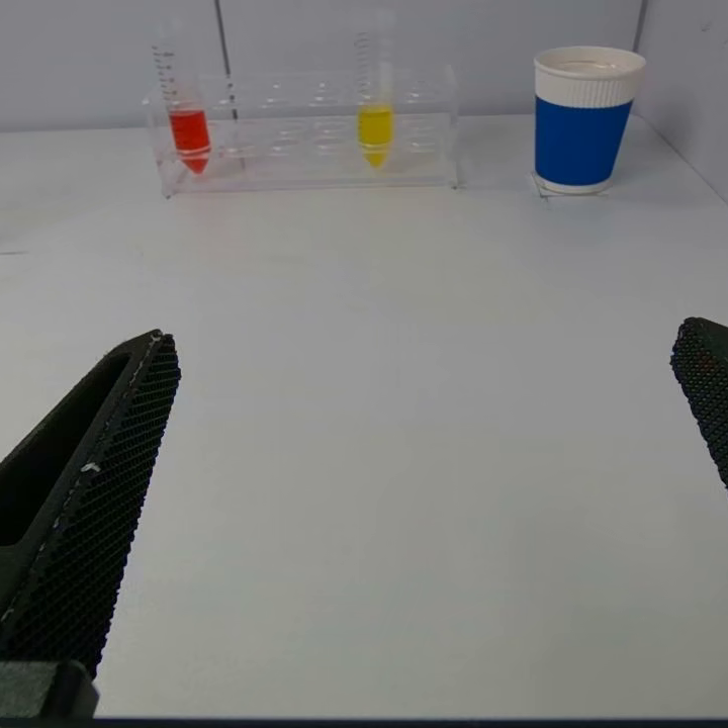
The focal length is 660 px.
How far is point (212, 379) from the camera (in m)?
0.345
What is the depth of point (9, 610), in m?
0.069
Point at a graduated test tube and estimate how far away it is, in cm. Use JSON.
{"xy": [188, 117], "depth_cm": 50.5}
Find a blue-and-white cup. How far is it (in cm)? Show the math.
Location: (587, 74)
Edges: (589, 47), (589, 192)
Apparent size = 192 − 47 = 145 px
Real size ≈ 10.7 cm
Depth = focal length × real size / apparent size = 660 × 10.7 / 145 = 48.7 cm
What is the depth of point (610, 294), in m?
0.395
